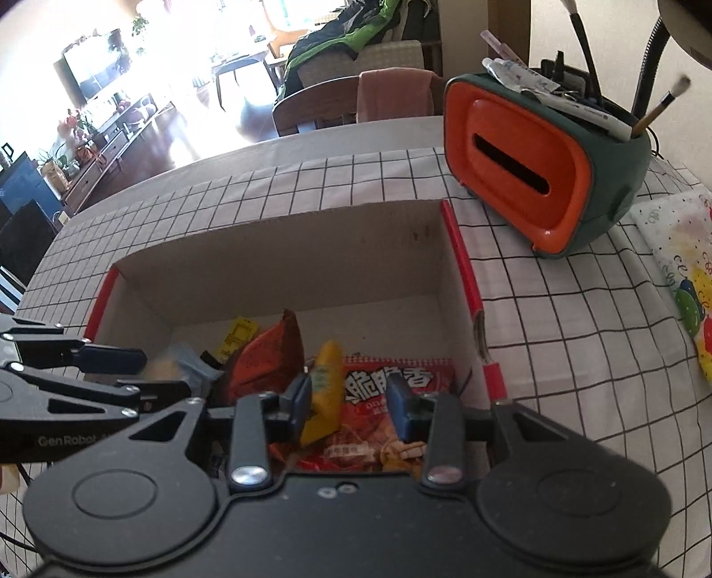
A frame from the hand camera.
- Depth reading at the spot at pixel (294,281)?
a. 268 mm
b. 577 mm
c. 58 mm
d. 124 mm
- a
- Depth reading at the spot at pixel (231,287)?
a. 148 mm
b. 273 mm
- b
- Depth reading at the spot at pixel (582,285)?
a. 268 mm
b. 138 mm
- a
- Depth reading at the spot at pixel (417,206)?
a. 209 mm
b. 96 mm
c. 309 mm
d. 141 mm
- a
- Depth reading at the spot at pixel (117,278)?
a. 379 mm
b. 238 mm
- b
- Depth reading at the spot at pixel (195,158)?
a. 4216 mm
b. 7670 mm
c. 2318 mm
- c
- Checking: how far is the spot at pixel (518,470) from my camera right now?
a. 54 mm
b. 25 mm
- a
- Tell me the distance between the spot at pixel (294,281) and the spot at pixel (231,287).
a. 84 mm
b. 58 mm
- b
